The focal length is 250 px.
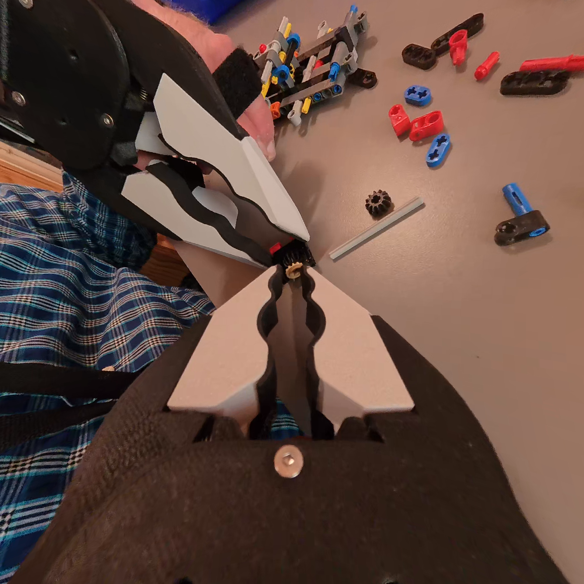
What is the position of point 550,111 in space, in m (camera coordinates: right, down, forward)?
(0.110, -0.076, 0.104)

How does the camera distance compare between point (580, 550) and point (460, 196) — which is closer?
point (580, 550)

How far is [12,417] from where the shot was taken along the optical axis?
0.12 metres

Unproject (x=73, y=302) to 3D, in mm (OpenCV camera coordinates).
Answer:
(-169, 8, 190)

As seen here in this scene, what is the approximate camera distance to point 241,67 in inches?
5.16

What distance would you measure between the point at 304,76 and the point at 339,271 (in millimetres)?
158

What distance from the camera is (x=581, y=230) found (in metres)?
0.09

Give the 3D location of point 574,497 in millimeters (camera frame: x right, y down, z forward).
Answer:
(91, 66, 79)

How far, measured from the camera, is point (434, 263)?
117 millimetres

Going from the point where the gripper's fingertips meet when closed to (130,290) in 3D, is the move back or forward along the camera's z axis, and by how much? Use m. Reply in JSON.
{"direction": "forward", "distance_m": 0.057}

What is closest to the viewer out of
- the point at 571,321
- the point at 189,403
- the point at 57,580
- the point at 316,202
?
the point at 57,580

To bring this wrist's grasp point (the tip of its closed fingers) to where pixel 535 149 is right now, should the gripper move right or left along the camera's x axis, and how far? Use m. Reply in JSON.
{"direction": "right", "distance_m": 0.103}

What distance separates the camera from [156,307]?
195 millimetres

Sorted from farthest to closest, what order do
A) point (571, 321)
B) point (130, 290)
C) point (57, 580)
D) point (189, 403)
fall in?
point (130, 290), point (571, 321), point (189, 403), point (57, 580)

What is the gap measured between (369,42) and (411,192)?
12.7 centimetres

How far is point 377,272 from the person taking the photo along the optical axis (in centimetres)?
13.3

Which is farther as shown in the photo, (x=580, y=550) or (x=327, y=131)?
(x=327, y=131)

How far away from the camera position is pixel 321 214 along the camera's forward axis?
0.16m

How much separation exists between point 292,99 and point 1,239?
0.25 m

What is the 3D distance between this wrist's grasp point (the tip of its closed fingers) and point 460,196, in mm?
93

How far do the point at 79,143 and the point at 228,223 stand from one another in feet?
0.27

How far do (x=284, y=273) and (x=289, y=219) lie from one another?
36 mm

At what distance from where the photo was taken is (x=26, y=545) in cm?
9.8

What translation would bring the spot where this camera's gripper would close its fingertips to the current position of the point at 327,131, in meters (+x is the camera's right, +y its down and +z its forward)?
(0.025, -0.101, 0.024)

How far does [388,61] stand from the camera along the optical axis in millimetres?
158

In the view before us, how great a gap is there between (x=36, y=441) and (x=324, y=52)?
0.972ft

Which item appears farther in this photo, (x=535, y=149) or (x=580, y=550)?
(x=535, y=149)
